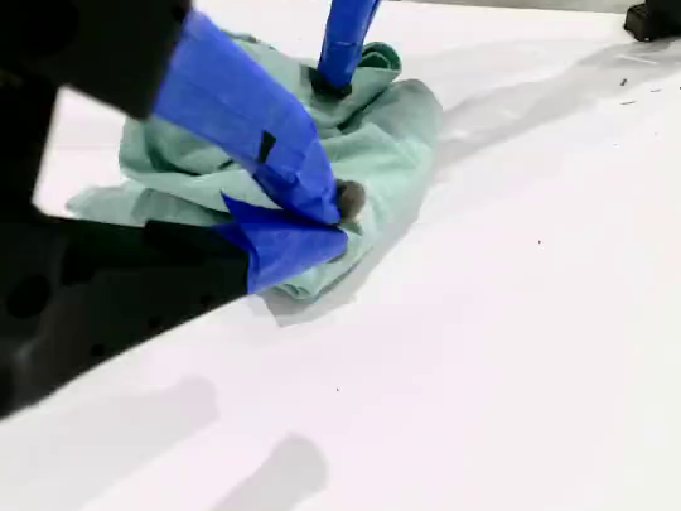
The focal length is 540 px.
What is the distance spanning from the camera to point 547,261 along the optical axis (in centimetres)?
18.1

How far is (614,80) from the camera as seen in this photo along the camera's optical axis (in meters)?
0.32

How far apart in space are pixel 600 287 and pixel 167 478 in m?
0.14

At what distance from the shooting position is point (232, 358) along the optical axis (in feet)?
0.53

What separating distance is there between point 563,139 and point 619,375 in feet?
0.53

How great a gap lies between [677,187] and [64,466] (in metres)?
0.23

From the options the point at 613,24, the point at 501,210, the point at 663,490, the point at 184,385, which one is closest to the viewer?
the point at 663,490

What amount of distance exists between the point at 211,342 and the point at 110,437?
0.04 metres

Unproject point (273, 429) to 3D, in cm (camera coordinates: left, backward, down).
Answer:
(1.6, -13.8, 4.8)

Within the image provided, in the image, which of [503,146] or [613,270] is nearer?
[613,270]

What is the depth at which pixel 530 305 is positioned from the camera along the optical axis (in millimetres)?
164

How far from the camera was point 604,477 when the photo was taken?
116 mm

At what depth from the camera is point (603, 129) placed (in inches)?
10.44

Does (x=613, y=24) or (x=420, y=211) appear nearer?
(x=420, y=211)

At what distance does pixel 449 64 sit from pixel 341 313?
27.5 cm

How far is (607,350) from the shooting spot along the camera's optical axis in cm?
14.6

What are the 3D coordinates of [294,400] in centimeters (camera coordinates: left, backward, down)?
(1.2, -14.5, 4.2)

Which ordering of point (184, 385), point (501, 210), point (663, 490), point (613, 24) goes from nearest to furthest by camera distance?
1. point (663, 490)
2. point (184, 385)
3. point (501, 210)
4. point (613, 24)

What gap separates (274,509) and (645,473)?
0.266ft

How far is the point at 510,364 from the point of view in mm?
146

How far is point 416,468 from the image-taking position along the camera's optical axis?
124mm

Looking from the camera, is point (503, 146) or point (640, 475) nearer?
point (640, 475)

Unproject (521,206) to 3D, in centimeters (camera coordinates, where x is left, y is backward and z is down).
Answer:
(-7.3, -21.3, -2.2)
